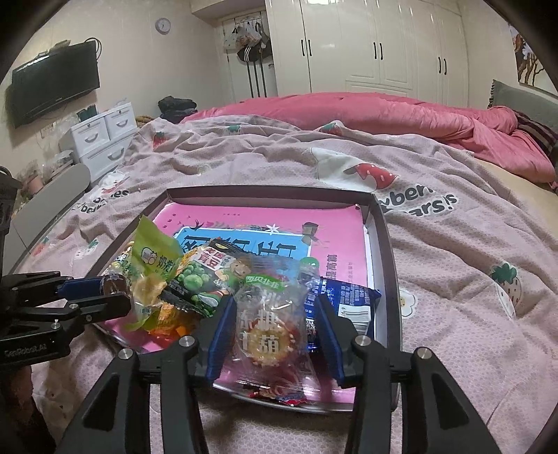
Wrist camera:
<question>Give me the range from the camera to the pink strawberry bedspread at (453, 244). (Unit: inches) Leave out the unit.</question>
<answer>6.7</answer>
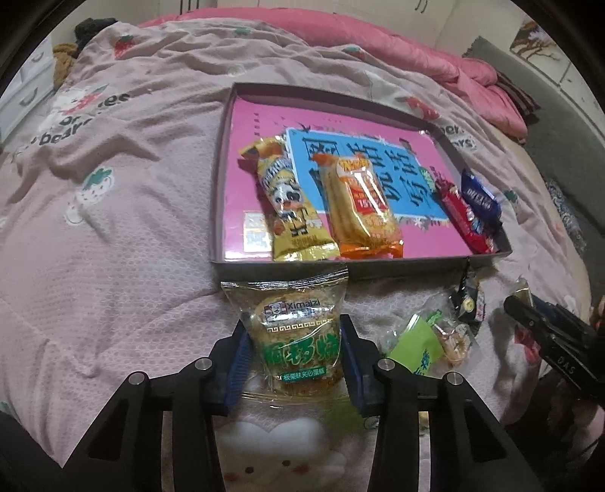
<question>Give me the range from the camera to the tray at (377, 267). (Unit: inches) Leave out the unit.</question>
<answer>5.5</answer>
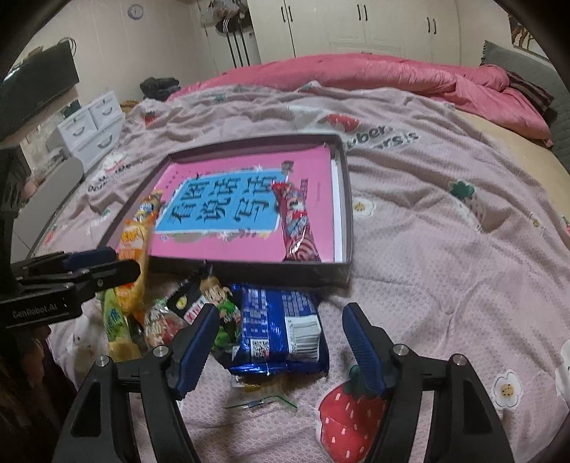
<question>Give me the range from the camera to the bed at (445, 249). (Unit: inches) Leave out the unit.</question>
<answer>6.4</answer>
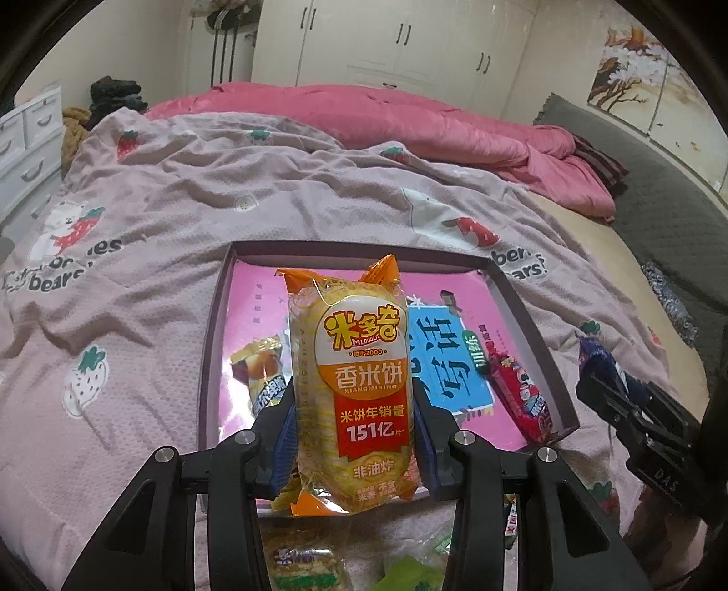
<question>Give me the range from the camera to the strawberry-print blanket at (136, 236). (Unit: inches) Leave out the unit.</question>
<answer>9.2</answer>
